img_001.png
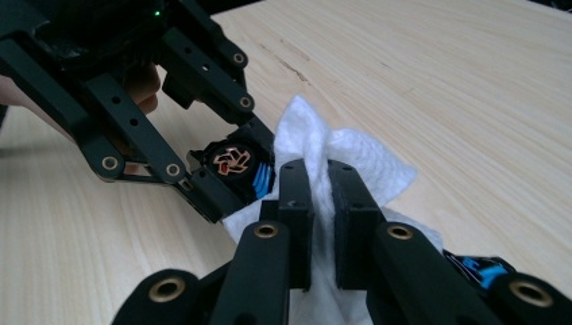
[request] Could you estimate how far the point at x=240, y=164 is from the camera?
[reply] 135 millimetres
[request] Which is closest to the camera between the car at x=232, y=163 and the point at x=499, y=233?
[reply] The car at x=232, y=163
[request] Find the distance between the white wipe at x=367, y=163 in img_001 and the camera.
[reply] 111 millimetres
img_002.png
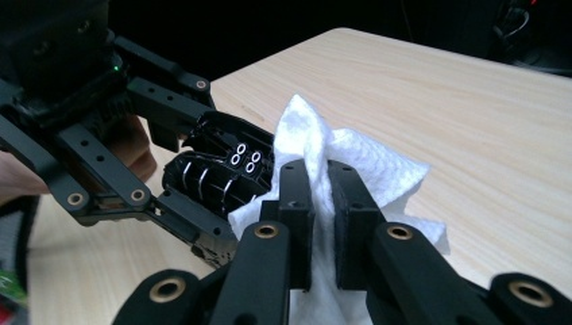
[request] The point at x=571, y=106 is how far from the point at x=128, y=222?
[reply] 491 millimetres
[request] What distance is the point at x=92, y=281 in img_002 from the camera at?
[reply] 249 millimetres
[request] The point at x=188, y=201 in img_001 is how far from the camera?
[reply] 129 millimetres
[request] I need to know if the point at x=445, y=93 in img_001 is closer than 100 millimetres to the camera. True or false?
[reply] False
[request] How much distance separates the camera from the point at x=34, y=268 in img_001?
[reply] 173 millimetres
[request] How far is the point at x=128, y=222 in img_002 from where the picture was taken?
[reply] 292 millimetres
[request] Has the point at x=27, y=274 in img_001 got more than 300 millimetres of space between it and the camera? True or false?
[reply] False
